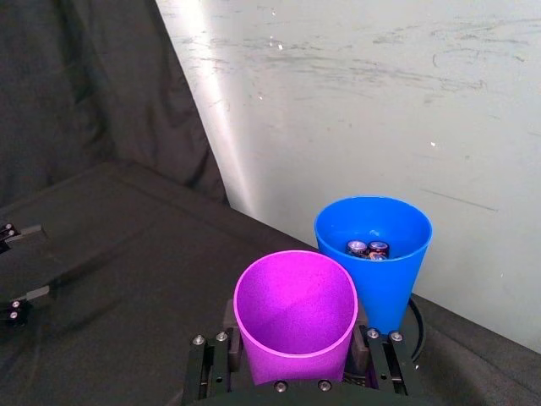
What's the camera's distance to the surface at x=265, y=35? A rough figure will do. 0.68 metres
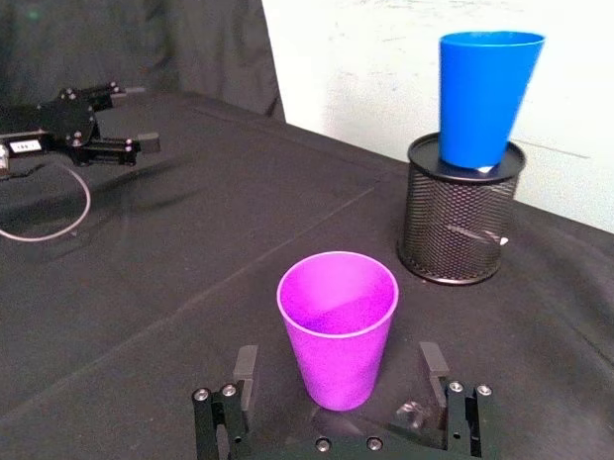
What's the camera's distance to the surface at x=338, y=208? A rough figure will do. 0.42 metres
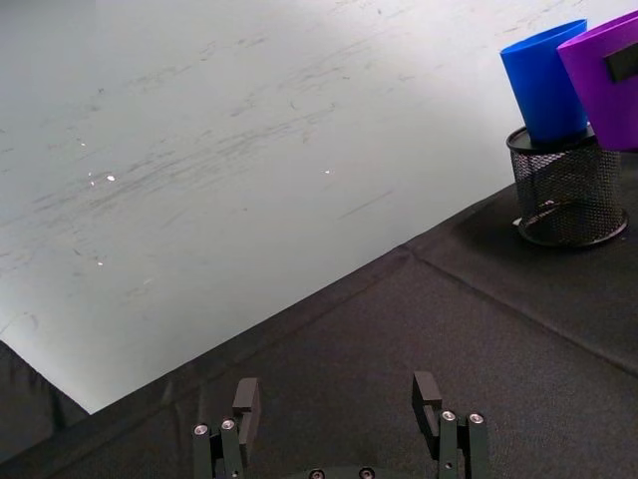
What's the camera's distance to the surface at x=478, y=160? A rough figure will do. 0.79 metres
